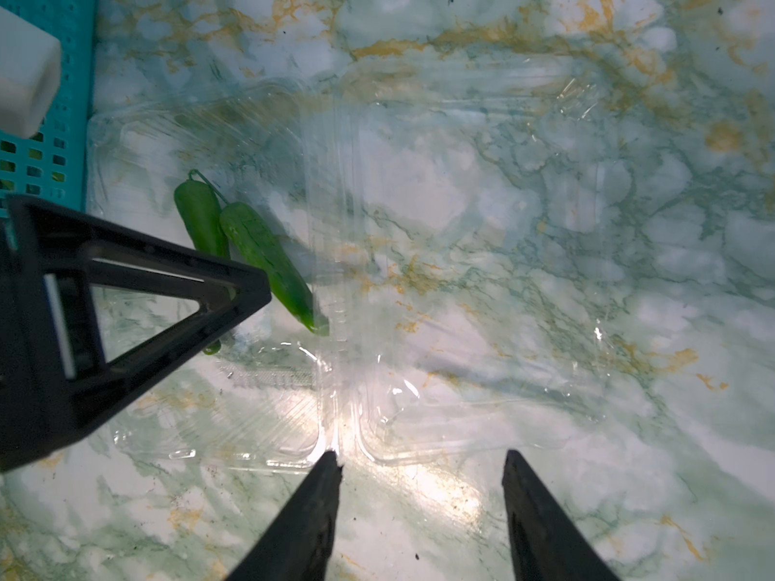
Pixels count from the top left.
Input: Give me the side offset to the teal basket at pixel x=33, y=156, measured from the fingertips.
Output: Something like 25.0 centimeters left.
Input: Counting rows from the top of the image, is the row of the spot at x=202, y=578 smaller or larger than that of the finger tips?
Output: The row number is larger for the spot at x=202, y=578.
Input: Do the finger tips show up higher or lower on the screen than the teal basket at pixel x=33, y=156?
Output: The finger tips are lower in the photo.
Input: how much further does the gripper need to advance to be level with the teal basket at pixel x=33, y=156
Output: 16.2 centimeters in the pointing direction.
